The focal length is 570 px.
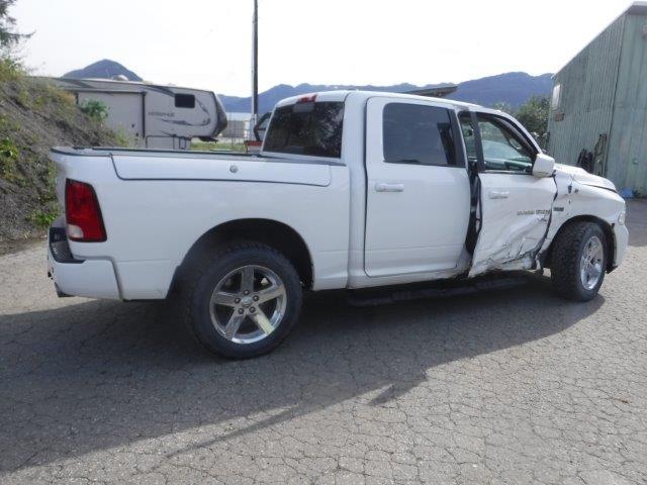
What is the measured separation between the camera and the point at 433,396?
3.59 meters

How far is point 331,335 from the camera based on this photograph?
4.64 metres

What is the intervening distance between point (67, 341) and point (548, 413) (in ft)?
11.3

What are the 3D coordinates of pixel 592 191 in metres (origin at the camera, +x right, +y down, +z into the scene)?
(2.67, -0.51, 5.64)

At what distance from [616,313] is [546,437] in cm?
278

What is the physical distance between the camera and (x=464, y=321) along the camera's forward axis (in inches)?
199

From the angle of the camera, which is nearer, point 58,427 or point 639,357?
point 58,427

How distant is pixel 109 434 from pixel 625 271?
6.56 meters

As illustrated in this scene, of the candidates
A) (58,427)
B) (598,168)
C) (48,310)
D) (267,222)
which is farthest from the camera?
(598,168)

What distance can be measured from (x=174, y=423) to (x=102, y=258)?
44.2 inches

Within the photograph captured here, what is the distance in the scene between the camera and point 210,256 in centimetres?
388

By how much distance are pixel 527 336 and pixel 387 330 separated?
3.79ft

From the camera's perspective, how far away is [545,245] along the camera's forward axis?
5.48 meters

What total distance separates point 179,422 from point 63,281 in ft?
3.90

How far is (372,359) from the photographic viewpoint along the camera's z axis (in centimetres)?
417

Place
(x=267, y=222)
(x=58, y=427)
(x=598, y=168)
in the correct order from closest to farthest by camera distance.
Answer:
1. (x=58, y=427)
2. (x=267, y=222)
3. (x=598, y=168)

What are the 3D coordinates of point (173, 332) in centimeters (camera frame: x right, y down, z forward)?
(-121, 73, 458)

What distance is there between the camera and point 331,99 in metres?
4.66

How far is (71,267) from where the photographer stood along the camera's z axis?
11.6ft

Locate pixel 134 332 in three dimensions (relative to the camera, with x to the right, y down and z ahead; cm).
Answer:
(-151, 73, 457)

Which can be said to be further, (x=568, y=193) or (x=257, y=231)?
(x=568, y=193)

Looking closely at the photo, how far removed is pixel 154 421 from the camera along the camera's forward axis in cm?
317

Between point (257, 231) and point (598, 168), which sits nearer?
point (257, 231)
